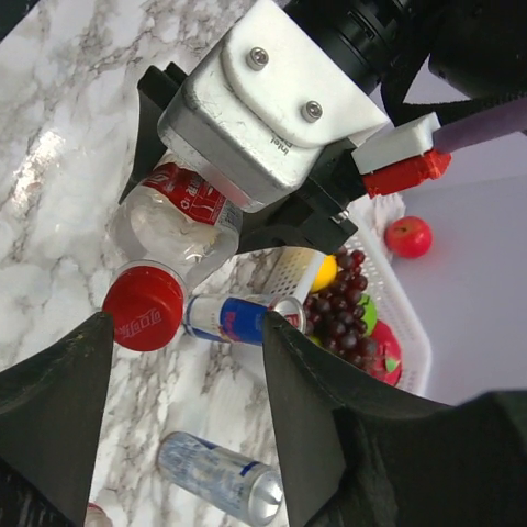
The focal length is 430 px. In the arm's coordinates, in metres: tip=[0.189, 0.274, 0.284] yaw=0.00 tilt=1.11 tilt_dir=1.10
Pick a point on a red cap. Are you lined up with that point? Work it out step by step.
Red cap: at (143, 302)
Spot straight below the gripper: (166, 321)
Offset right in the image ≈ -0.008 m
Offset up in the image ≈ 0.007 m
Image right, in the arm's axes = (cos(yaw), sin(yaw)) = (cos(0.00), sin(0.00)) = (1.000, 0.000)
Image up, in the arm's axes = (-sin(yaw), cos(yaw)) = (0.000, 1.000)
Move = offset right * image right + offset up * image up = -0.008 * (1.000, 0.000) + 0.007 * (0.000, 1.000) = (-0.008, 0.007) m
New position = tip + move = (0.189, 0.274) + (-0.008, 0.007) = (0.181, 0.281) m
Length of the move = sqrt((-0.008)^2 + 0.007^2) = 0.011 m
Lined up (within 0.02 m)? 0.011 < 0.02, so yes
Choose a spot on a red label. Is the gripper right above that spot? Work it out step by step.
Red label: at (182, 186)
Spot straight below the gripper: (166, 321)
Offset right in the image ≈ 0.036 m
Offset up in the image ≈ 0.061 m
Image right, in the arm's axes = (cos(yaw), sin(yaw)) = (cos(0.00), sin(0.00)) = (1.000, 0.000)
Image up, in the arm's axes = (-sin(yaw), cos(yaw)) = (0.000, 1.000)
Move = offset right * image right + offset up * image up = 0.036 * (1.000, 0.000) + 0.061 * (0.000, 1.000) = (0.036, 0.061) m
New position = tip + move = (0.189, 0.274) + (0.036, 0.061) = (0.225, 0.335) m
Length of the move = sqrt(0.036^2 + 0.061^2) = 0.071 m
Lined up (within 0.02 m)? 0.071 >= 0.02, so no
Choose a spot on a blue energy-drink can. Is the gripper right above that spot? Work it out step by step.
Blue energy-drink can: at (214, 317)
Spot straight below the gripper: (166, 321)
Offset right in the image ≈ 0.215 m
Offset up in the image ≈ -0.019 m
Image right, in the arm's axes = (cos(yaw), sin(yaw)) = (cos(0.00), sin(0.00)) = (1.000, 0.000)
Image up, in the arm's axes = (-sin(yaw), cos(yaw)) = (0.000, 1.000)
Move = offset right * image right + offset up * image up = 0.215 * (1.000, 0.000) + (-0.019) * (0.000, 1.000) = (0.215, -0.019) m
New position = tip + move = (0.189, 0.274) + (0.215, -0.019) = (0.404, 0.255) m
Length of the move = sqrt(0.215^2 + (-0.019)^2) = 0.216 m
Lined up (within 0.02 m)? 0.216 >= 0.02, so no
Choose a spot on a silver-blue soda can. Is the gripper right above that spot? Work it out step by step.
Silver-blue soda can: at (240, 485)
Spot straight below the gripper: (166, 321)
Offset right in the image ≈ 0.185 m
Offset up in the image ≈ -0.161 m
Image right, in the arm's axes = (cos(yaw), sin(yaw)) = (cos(0.00), sin(0.00)) = (1.000, 0.000)
Image up, in the arm's axes = (-sin(yaw), cos(yaw)) = (0.000, 1.000)
Move = offset right * image right + offset up * image up = 0.185 * (1.000, 0.000) + (-0.161) * (0.000, 1.000) = (0.185, -0.161) m
New position = tip + move = (0.189, 0.274) + (0.185, -0.161) = (0.374, 0.113) m
Length of the move = sqrt(0.185^2 + (-0.161)^2) = 0.245 m
Lined up (within 0.02 m)? 0.245 >= 0.02, so no
